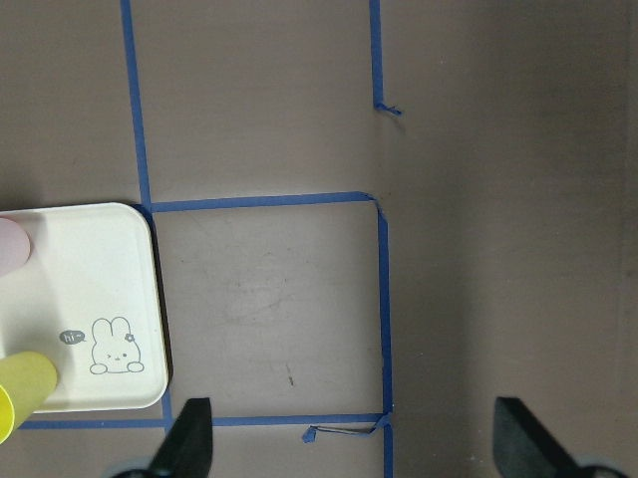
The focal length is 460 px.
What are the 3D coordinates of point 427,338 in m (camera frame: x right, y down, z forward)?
(0.108, 0.104, 0.480)

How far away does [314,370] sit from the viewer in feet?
1.608

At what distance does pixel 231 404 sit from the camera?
0.500m

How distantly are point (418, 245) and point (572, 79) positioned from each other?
21.5cm

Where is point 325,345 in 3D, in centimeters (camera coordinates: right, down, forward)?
(0.2, 11.2, 48.6)

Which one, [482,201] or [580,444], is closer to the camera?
[482,201]

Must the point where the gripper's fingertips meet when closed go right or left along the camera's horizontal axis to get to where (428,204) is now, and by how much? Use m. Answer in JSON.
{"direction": "right", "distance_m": 0.093}

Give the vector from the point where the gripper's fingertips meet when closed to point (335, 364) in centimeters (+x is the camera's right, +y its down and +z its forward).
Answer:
(0.1, 7.6, 32.8)

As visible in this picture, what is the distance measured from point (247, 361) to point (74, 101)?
318 millimetres

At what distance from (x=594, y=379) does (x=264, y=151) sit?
1.363 feet

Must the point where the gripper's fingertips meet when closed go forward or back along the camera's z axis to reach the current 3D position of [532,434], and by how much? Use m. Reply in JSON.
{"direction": "back", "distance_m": 0.039}

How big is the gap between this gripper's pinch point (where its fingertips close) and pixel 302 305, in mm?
321

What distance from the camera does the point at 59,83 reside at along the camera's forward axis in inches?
17.90

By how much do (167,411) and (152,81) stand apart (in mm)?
348

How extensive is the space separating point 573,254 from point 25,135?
0.565 meters

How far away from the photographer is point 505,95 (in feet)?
1.448

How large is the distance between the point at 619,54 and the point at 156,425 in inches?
23.81

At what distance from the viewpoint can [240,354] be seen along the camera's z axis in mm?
490

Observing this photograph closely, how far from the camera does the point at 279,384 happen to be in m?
0.494

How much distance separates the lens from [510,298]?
471 mm

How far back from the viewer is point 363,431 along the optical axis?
0.498m

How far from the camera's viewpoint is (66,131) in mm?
461

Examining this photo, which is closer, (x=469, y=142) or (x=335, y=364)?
(x=469, y=142)

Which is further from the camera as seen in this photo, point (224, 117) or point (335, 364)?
point (335, 364)

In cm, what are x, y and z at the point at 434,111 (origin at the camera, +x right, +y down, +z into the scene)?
(10.7, -12.3, 44.6)
